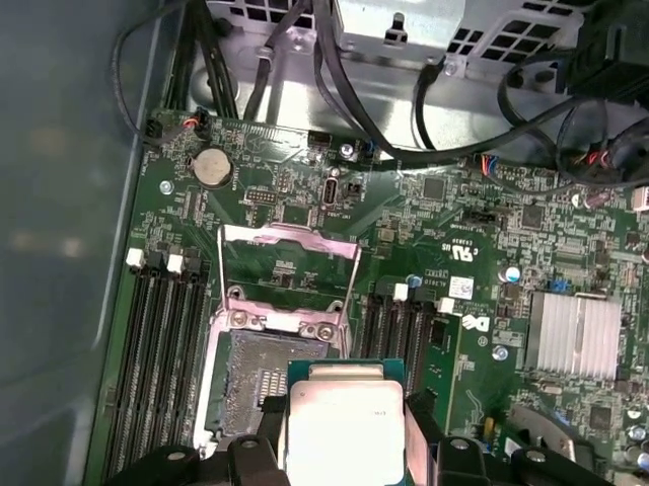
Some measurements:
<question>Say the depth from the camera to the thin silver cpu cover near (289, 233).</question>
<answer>That's 21.9 centimeters.</answer>
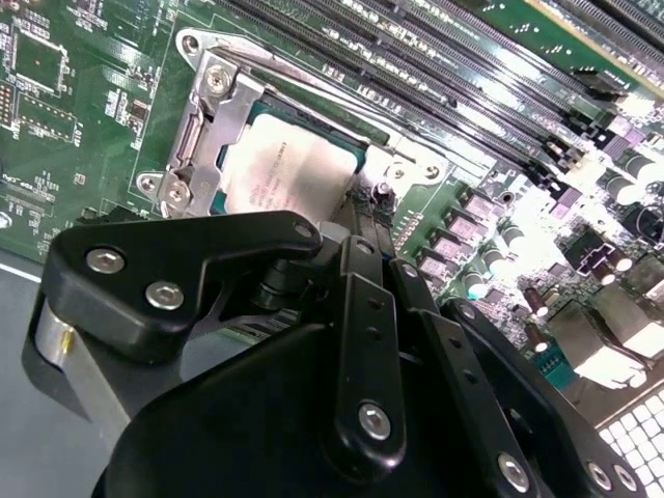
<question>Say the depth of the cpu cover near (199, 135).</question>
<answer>That's 14.4 centimeters.</answer>
